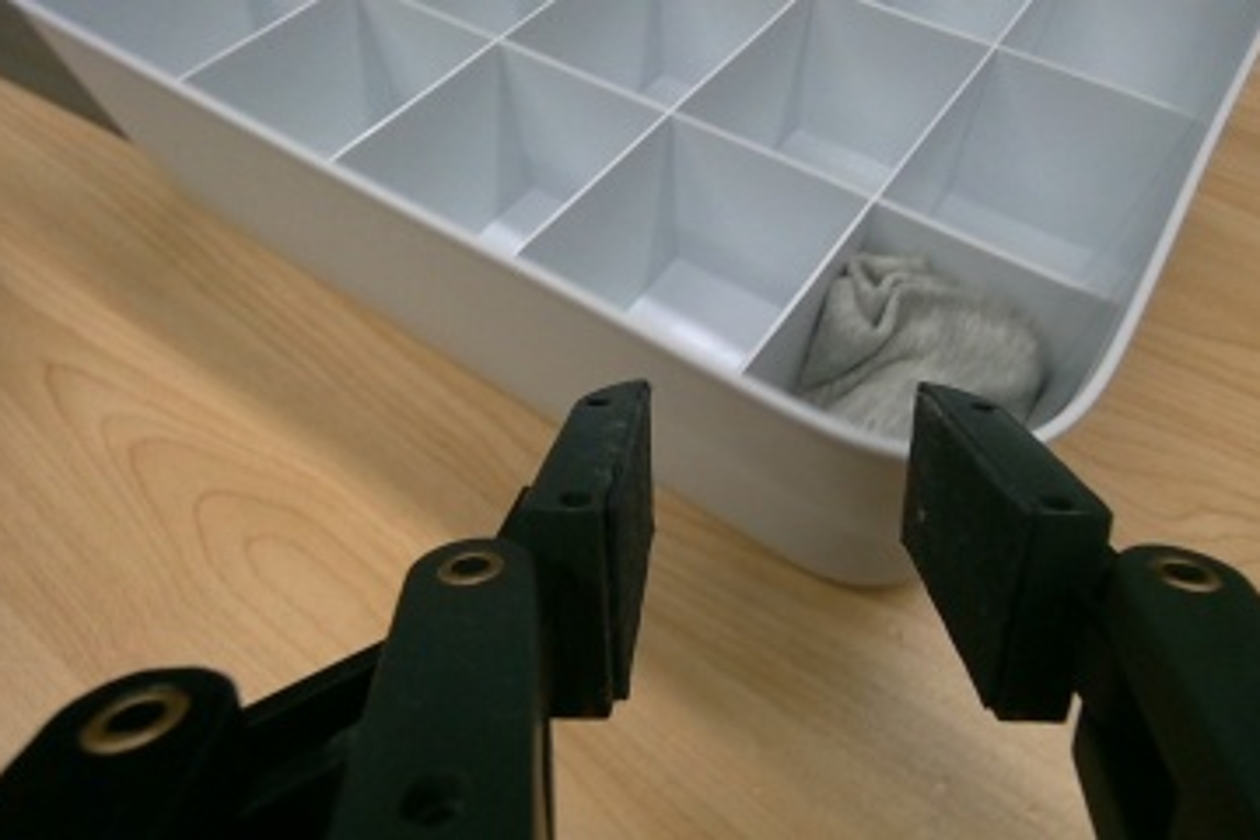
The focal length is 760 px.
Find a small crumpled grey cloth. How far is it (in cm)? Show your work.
Location: (922, 344)
Edge pixels: (819, 308), (1026, 411)
Size in pixels = √((1026 - 819)² + (411 - 308)²) = 231 px
Actual size ≈ 5.7 cm
Distance from the camera = focal length × actual size / size in pixels = 760 × 5.7 / 231 = 18.8 cm
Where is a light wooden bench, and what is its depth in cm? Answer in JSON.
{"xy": [190, 435], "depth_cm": 21.6}
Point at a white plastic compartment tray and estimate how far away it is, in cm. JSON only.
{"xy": [505, 330], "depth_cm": 17.5}
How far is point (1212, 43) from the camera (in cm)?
23.1
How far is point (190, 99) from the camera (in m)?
0.174
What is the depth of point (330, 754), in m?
0.064
